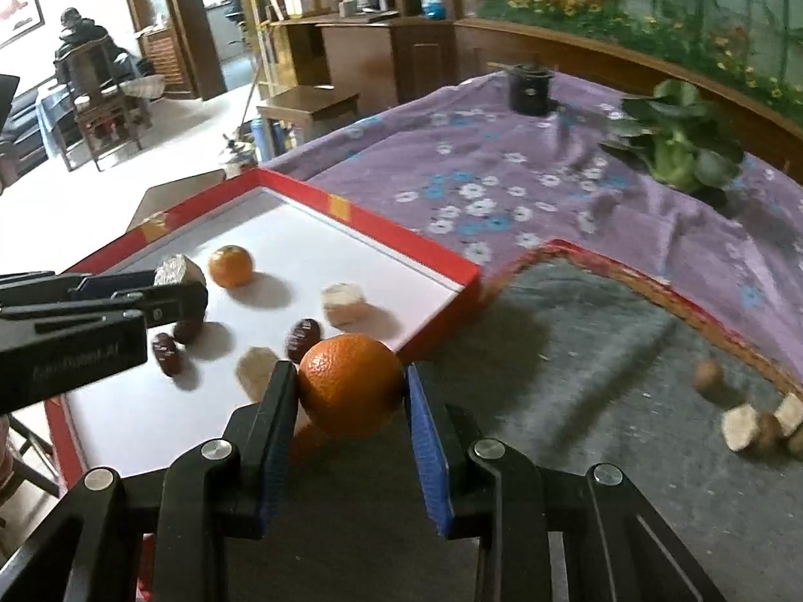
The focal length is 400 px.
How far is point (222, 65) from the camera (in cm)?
365.0
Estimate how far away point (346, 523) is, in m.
0.16
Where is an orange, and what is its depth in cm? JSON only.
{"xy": [349, 378], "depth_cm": 11.1}
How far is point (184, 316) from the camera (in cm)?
17.5
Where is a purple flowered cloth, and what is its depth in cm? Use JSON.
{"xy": [486, 180], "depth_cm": 36.7}
